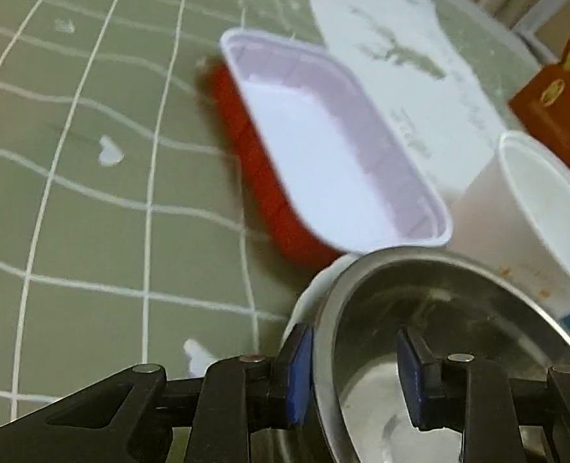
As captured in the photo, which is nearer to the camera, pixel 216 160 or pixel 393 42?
pixel 216 160

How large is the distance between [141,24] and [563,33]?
4.641ft

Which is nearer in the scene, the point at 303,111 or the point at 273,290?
the point at 273,290

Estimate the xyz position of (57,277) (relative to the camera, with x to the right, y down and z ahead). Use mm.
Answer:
(-89, 18, 173)

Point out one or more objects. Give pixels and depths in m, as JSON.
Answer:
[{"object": "table", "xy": [31, 86], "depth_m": 0.218}]

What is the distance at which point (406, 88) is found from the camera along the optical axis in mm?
474

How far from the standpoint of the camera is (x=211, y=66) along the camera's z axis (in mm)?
308

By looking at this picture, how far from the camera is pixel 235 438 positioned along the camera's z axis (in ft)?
0.24

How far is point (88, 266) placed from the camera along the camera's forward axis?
183 millimetres

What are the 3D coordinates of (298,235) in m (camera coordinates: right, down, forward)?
(0.006, 0.002, 0.228)

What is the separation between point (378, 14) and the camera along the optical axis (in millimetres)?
588

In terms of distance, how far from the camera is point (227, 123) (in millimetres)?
278

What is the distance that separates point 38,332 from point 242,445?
118mm

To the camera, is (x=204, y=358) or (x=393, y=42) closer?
(x=204, y=358)

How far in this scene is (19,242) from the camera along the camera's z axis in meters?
0.17

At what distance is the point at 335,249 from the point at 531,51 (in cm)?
135.2

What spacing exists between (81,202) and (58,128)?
45mm

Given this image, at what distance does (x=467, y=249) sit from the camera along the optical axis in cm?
30.2
